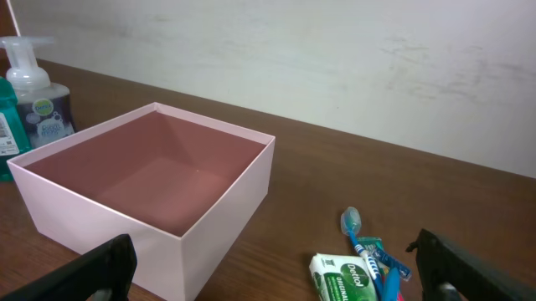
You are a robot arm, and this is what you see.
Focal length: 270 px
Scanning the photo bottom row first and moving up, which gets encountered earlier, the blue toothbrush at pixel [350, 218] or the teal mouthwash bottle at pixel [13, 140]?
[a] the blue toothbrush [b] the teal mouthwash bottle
a
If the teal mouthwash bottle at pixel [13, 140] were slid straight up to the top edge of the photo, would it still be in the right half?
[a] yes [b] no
b
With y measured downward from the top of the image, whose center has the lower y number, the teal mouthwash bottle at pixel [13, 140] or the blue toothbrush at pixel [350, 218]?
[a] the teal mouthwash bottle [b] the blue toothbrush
a
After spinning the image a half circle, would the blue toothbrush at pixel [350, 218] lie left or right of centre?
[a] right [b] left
b
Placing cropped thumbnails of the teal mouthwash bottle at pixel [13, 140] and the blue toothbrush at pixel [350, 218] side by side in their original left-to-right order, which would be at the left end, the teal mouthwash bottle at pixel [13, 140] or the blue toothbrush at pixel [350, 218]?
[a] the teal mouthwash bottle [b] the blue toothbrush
a
